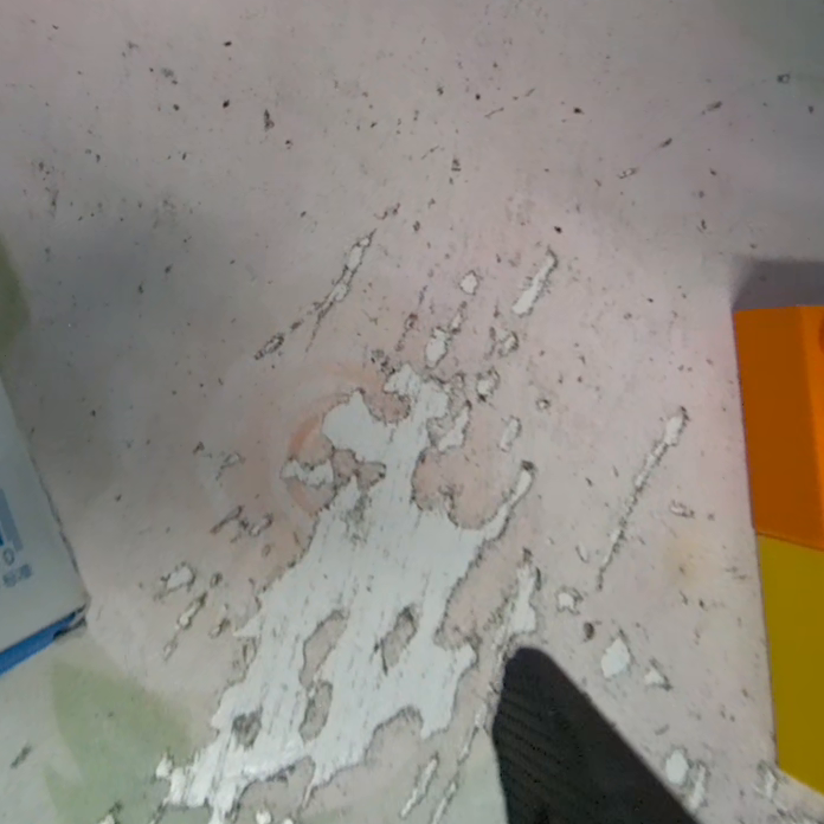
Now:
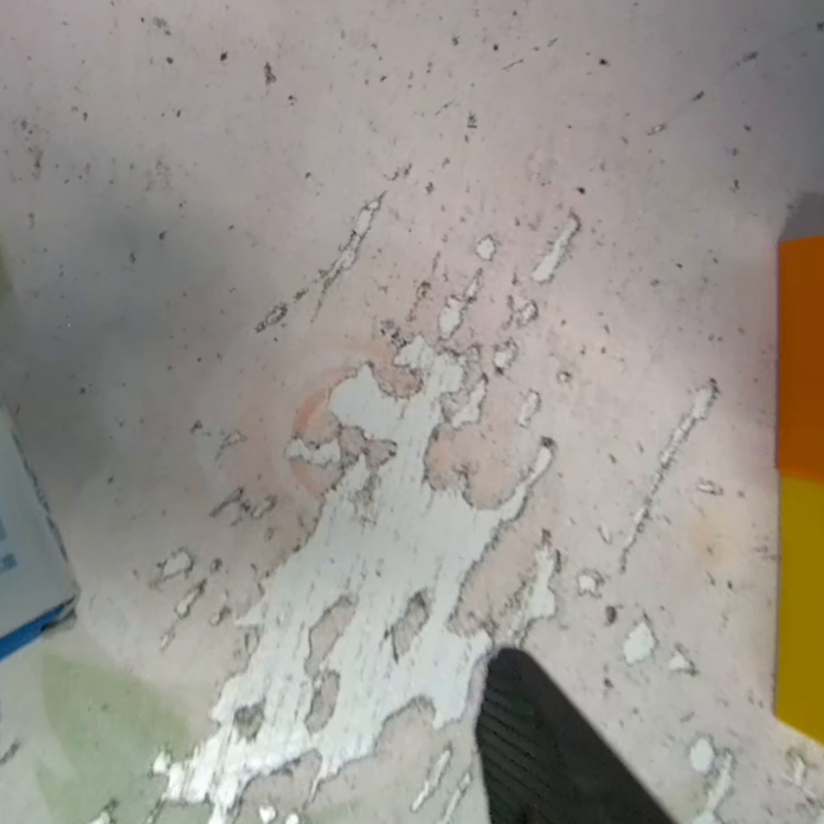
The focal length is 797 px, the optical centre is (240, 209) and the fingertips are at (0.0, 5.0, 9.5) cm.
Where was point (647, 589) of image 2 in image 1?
[623, 606]
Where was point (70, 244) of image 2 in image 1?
[83, 277]
